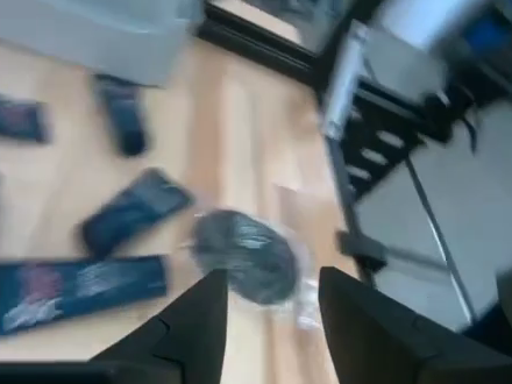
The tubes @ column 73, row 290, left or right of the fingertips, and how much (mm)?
left: 108
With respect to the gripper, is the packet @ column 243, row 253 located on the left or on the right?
left
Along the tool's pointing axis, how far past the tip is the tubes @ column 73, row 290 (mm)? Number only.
91
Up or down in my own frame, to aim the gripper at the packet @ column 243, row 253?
down
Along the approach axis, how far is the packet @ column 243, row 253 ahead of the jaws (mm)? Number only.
177
